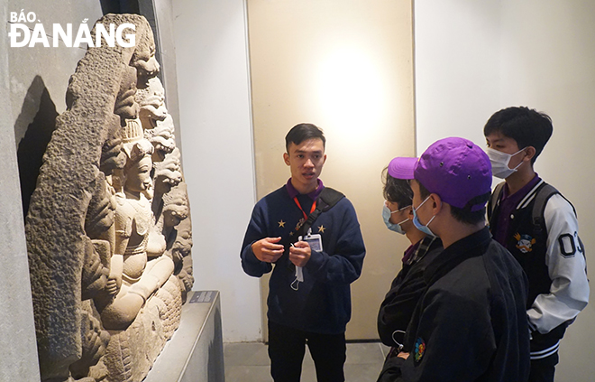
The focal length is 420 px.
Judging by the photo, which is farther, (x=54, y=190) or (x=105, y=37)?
(x=105, y=37)

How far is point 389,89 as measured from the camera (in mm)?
3846

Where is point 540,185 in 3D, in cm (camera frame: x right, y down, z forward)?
(120, -3, 208)

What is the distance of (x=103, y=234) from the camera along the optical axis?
1652mm

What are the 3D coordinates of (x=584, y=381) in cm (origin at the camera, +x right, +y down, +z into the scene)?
(178, 118, 261)

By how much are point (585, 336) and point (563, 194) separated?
0.92 m

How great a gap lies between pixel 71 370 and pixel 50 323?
0.94 ft

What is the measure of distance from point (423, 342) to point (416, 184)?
491 mm

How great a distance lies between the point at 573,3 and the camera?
2691 mm

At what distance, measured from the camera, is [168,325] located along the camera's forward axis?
2322 millimetres

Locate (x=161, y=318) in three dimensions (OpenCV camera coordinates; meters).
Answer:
(-0.73, 0.68, 2.26)

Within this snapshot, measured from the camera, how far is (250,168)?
3908 millimetres

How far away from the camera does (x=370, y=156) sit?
12.8 feet

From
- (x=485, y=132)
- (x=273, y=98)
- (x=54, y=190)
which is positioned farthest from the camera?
(x=273, y=98)

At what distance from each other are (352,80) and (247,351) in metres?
2.67

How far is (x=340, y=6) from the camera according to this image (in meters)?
3.75

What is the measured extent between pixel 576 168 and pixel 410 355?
2.14 metres

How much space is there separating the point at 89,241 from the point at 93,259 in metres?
0.07

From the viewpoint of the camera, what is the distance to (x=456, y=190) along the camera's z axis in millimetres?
1243

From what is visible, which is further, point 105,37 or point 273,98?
point 273,98

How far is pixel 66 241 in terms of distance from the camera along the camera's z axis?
140cm

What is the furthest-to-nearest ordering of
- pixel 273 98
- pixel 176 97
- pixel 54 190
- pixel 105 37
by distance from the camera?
pixel 273 98 → pixel 176 97 → pixel 105 37 → pixel 54 190

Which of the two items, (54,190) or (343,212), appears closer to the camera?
(54,190)
